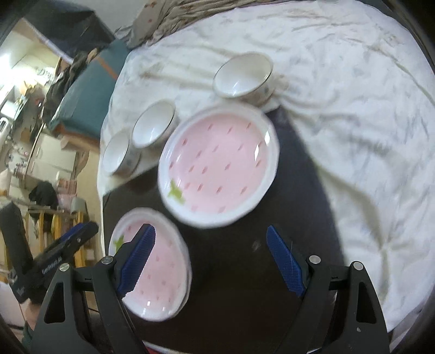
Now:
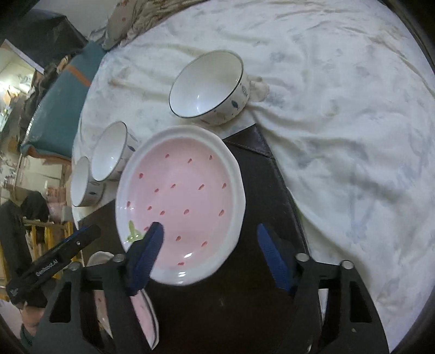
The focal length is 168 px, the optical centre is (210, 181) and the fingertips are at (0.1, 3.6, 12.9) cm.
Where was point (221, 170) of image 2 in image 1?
[257, 135]
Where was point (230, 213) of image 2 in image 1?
[265, 165]
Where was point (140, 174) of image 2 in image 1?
[184, 141]
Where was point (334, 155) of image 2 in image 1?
[337, 124]
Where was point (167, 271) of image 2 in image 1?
[208, 218]
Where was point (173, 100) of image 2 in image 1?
[218, 84]
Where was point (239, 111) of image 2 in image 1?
[267, 97]
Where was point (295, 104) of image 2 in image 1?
[308, 93]
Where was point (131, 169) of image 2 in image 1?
[177, 137]
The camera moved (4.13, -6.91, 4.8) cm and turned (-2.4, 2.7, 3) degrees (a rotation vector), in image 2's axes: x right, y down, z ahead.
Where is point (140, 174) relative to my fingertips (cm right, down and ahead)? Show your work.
Match in image 1: (184, 141)
Lens distortion: small
Without the rotation = (184, 141) rotated by (2.4, -2.7, -3) degrees = (173, 135)
Disparity in y = 135 - 174 = -39 px
Pixels from centre = 135 - 181 = -46 px
Depth = (focal length * move down - pixels from centre * move ahead) / disparity = (168 * (-6.91) - (-46) * 4.8) / (-39) = (-1160.88 - (-220.8)) / (-39) = -940.08 / (-39) = 24.1 cm
Right of the camera ~ -10.7 cm
Down from the camera ~ -1.0 cm
From the fingertips = (right, down, depth) - fingertips = (-10.7, -1.0, 24.1) - (0.1, 3.6, 12.9) = (-10.8, -4.6, 11.2) cm
Would the fingertips close on that exact spot? no
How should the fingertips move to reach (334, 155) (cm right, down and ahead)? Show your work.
Match in image 1: (337, 124)
Lens distortion: too large to triangulate
Estimated depth ~ 13.0 cm
Right of the camera ~ 12.1 cm
Down from the camera ~ -2.5 cm
From the fingertips = (right, down, depth) - fingertips = (12.1, -2.5, 13.0) - (0.1, 3.6, 12.9) = (12.0, -6.1, 0.1) cm
Would the fingertips close on that exact spot? no
